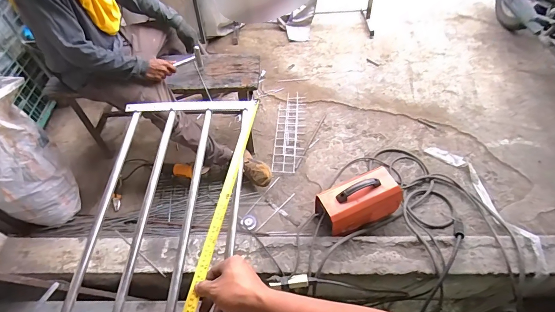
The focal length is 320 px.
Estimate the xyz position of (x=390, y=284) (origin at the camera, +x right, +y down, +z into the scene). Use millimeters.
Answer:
(441, 502, 1265)

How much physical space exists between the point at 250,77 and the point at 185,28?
1.284ft

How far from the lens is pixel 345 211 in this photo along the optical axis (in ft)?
3.996

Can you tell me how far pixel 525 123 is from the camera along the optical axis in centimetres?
162.6

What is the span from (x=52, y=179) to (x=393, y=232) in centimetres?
143.9

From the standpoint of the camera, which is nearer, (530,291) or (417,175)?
(530,291)

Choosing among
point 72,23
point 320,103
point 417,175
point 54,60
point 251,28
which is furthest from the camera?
point 251,28

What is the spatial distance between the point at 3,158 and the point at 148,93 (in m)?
0.563

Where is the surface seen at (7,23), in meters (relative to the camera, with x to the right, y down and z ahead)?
(-1.280, -0.629, 1.536)

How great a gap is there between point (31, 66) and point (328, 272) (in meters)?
1.775

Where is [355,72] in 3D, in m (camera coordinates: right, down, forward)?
(0.482, -0.514, 2.012)

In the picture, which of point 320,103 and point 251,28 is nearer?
point 320,103

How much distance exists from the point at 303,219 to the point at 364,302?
0.426m

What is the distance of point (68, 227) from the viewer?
1469 mm

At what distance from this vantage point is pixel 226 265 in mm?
547

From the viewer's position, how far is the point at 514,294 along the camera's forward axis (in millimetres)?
1152

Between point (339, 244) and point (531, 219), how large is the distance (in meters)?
0.795

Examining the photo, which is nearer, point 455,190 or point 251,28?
point 455,190

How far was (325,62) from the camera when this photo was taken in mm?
2084

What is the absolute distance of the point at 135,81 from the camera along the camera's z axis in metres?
1.280

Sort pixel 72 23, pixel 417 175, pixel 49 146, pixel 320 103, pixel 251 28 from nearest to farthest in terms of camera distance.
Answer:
pixel 72 23 < pixel 49 146 < pixel 417 175 < pixel 320 103 < pixel 251 28

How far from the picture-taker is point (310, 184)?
5.016 feet

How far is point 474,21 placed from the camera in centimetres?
230.4
